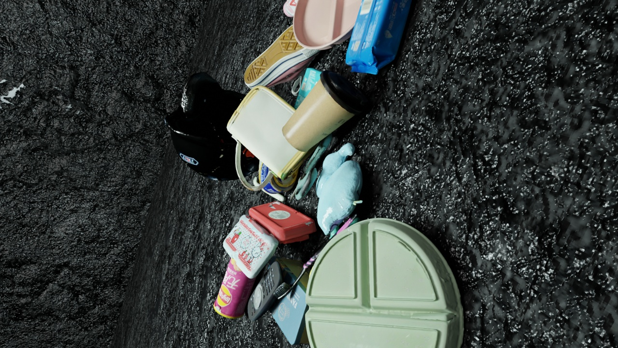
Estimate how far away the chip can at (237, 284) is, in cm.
98.0
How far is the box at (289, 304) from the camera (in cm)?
73.6
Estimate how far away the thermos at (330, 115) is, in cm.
74.9
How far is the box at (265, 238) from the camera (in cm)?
83.5
